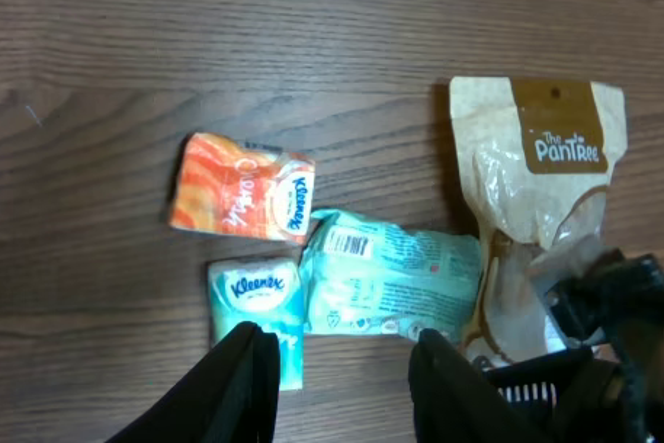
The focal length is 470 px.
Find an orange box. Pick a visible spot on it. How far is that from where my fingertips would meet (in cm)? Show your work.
Where the fingertips would meet: pixel (336, 350), depth ~ 9.5 cm
Orange box: pixel (243, 196), depth ~ 25.7 cm
Ahead = object depth - fingertip depth = 25.7 - 9.5 = 16.2 cm
Right of the fingertips ~ -5.2 cm
Down from the fingertips ~ -2.6 cm
Total distance = sqrt(ahead**2 + right**2 + down**2) = sqrt(16.2**2 + (-5.2)**2 + (-2.6)**2) = 17.2 cm
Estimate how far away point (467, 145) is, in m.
0.302
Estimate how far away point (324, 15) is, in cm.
29.6
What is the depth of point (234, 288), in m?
0.261
